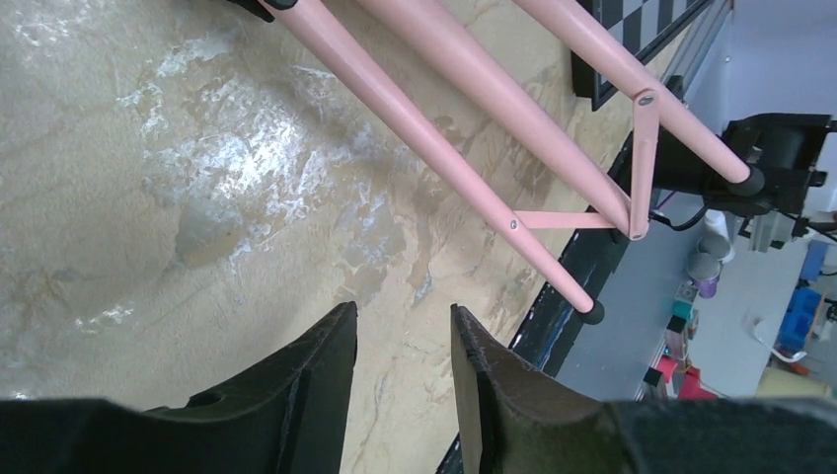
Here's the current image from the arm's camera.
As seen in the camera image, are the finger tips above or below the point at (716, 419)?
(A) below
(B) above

(B)

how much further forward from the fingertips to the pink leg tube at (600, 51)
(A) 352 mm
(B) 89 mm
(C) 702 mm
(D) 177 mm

(B)

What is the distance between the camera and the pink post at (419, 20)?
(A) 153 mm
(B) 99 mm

(A)

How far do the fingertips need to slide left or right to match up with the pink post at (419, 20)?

6 mm to the right.

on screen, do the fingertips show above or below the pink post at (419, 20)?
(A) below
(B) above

(A)

